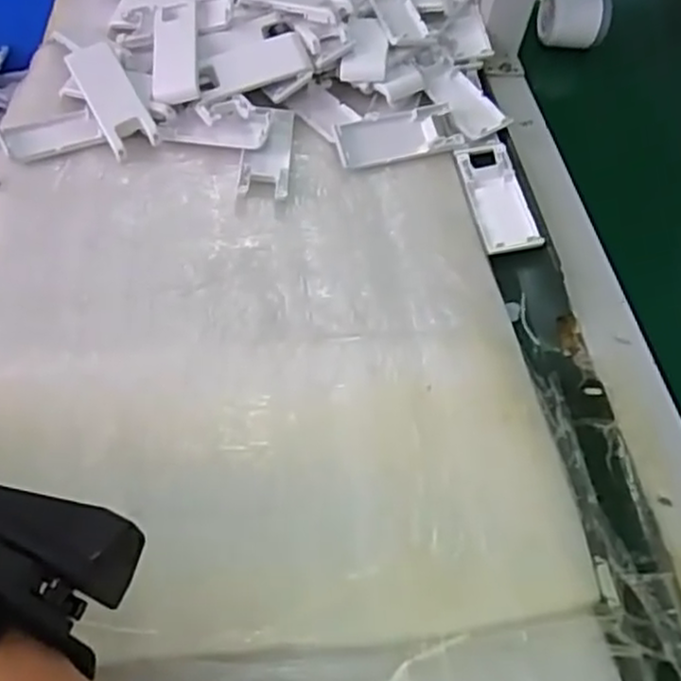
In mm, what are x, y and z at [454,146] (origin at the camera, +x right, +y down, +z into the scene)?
(92, -158, 573)

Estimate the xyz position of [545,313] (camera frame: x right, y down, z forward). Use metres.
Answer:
(0.136, -0.020, 0.499)

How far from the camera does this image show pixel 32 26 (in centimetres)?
84.4

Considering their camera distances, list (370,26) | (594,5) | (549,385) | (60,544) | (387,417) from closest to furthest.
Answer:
(60,544), (387,417), (549,385), (370,26), (594,5)

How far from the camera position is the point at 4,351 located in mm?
413

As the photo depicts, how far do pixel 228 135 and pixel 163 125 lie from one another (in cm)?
5.2

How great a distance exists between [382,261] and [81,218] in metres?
0.216

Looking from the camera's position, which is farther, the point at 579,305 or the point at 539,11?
the point at 539,11

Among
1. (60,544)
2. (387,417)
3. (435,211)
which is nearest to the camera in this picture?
(60,544)

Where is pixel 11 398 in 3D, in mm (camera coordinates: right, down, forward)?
(-185, 32, 398)

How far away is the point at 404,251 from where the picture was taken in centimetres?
51.3

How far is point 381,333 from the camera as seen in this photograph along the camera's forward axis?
0.461 m

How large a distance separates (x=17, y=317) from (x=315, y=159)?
0.261m

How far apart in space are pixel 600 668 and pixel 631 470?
0.115m

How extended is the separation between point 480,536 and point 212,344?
18.4cm

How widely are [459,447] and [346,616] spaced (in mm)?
111

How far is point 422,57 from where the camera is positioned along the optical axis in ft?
2.028

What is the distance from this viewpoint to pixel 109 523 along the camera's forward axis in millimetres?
279

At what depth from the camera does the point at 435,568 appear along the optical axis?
0.387m

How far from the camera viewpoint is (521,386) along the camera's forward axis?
1.492ft

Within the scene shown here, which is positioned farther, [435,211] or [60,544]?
[435,211]

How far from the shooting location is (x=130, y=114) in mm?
526

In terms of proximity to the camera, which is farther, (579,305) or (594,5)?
(594,5)
